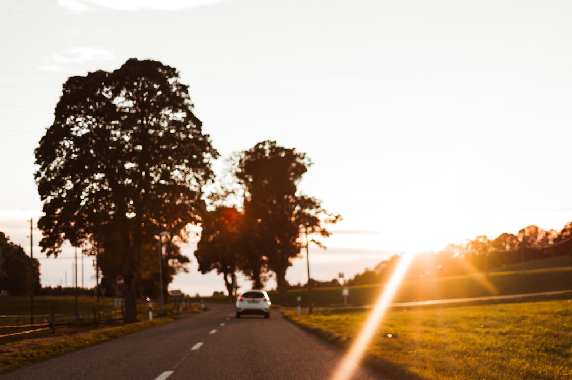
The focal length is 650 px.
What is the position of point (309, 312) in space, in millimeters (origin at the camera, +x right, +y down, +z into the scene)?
(1483, 7629, 40438)

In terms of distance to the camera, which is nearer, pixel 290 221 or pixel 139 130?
pixel 139 130

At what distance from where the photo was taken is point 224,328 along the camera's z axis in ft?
79.3

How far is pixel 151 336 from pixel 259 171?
140 ft

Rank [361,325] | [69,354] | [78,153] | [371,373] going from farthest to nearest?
[78,153]
[361,325]
[69,354]
[371,373]

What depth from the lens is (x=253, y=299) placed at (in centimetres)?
3591

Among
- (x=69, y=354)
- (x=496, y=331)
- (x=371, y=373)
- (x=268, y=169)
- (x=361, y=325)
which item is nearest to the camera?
(x=371, y=373)

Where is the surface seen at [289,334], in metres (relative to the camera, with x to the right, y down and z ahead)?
(0.10, 4.64, 20.80)

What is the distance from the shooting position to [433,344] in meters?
15.2

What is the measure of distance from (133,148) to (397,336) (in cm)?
2196

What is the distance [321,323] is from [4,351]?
13.5m

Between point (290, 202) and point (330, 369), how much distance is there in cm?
5174

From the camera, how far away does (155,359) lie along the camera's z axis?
13.0 meters

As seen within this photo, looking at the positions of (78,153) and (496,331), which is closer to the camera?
(496,331)

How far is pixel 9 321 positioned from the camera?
31.2 metres

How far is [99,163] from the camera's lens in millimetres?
34219

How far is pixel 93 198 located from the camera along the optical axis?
34.1 m

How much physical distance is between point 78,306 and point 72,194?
4549 cm

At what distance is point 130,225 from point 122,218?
2.21 ft

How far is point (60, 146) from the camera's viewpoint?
34.9 meters

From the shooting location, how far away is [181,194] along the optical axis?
36594 millimetres

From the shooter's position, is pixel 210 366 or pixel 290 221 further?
pixel 290 221

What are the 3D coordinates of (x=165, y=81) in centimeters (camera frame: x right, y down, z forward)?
(-691, -622, 3716)
